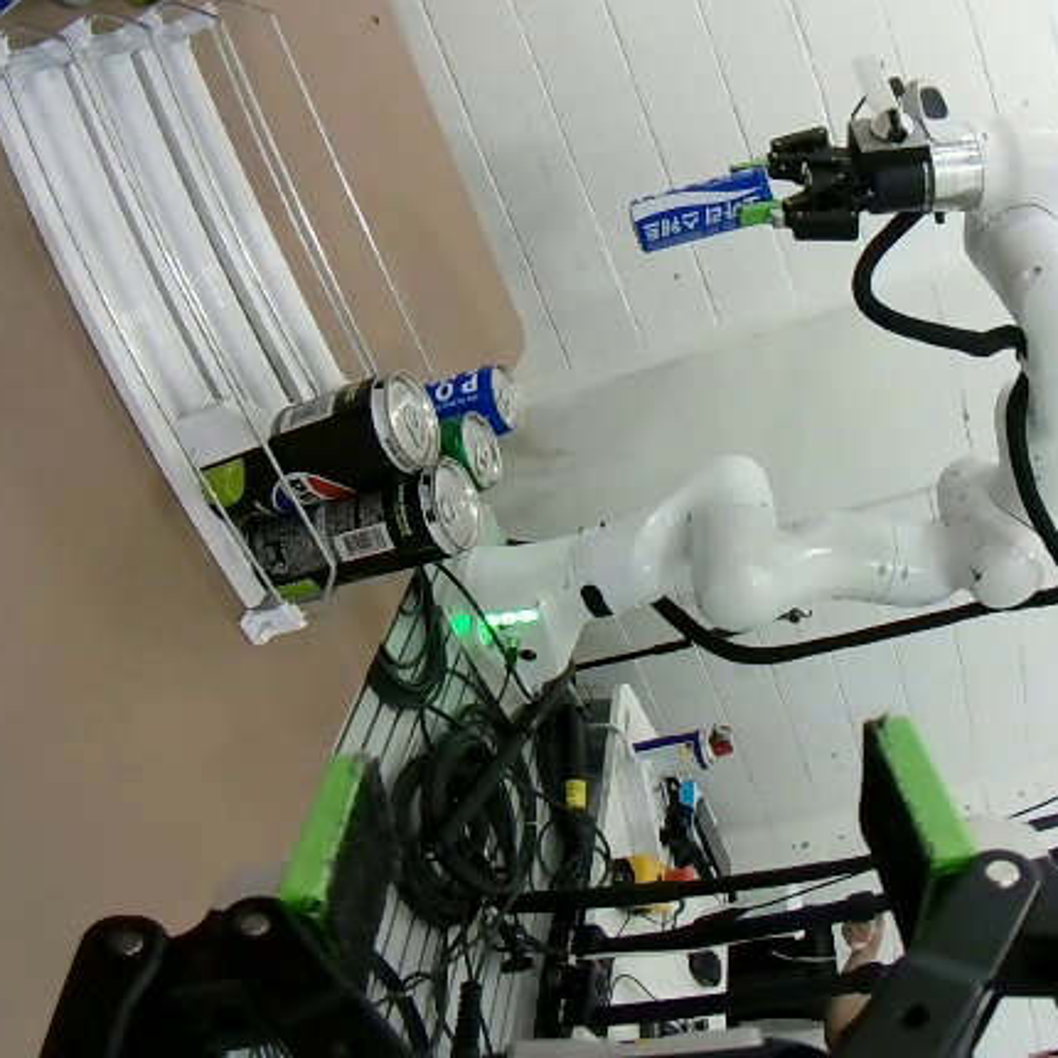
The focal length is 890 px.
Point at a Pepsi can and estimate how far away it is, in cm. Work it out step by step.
Pixel: (340, 441)
Endpoints: (305, 402), (337, 498)
Apparent size = sqrt((337 - 305)**2 + (498 - 402)**2) = 101 px
True size ~ 5.4 cm
Distance from the camera = focal length * true size / apparent size = 890 * 5.4 / 101 = 47.6 cm
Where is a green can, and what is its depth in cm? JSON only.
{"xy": [471, 444], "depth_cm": 54.2}
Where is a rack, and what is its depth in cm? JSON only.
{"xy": [139, 124], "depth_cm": 46.8}
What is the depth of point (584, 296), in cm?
205.1
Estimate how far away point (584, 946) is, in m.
0.989
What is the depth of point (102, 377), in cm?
41.7
